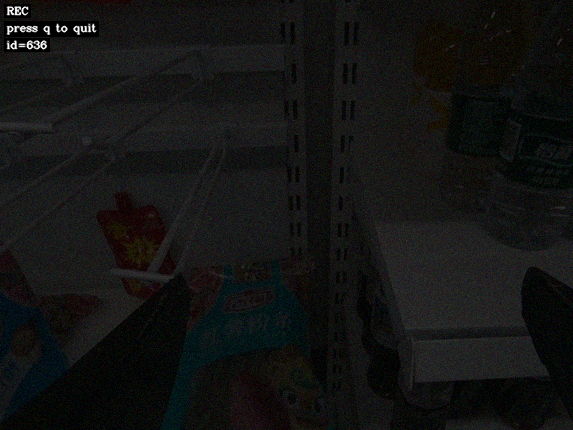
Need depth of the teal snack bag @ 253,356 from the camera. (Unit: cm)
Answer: about 48.6 centimeters
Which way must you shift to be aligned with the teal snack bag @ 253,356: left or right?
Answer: left
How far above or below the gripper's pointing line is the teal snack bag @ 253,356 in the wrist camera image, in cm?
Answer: down: 33.4 centimeters
